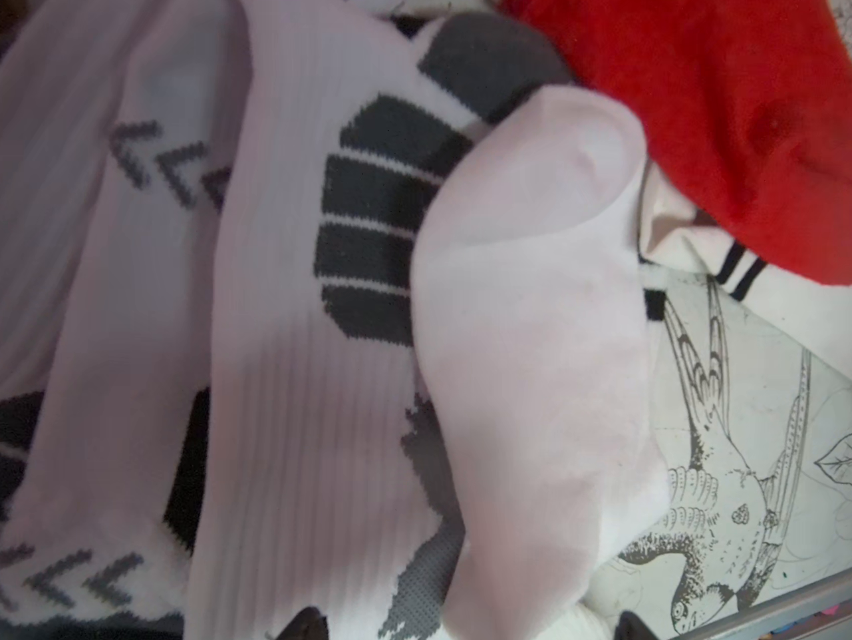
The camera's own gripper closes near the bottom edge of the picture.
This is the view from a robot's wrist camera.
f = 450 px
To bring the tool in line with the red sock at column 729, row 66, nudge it right.
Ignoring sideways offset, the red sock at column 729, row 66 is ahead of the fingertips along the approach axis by 0.103 meters.
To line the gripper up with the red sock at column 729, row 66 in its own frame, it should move 0.080 meters right and 0.107 meters up.
